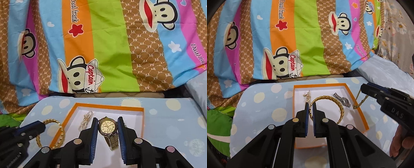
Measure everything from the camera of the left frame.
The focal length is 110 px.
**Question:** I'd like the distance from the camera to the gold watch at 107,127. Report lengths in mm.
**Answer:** 109

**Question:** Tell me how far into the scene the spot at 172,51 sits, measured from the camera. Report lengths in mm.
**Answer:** 374

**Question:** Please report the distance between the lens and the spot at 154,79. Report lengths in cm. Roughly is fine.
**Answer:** 36

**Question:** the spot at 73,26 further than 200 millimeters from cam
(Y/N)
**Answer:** Y.

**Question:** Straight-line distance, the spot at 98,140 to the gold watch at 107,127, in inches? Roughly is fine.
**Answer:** 6

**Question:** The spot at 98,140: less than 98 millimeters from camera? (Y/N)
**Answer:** N.

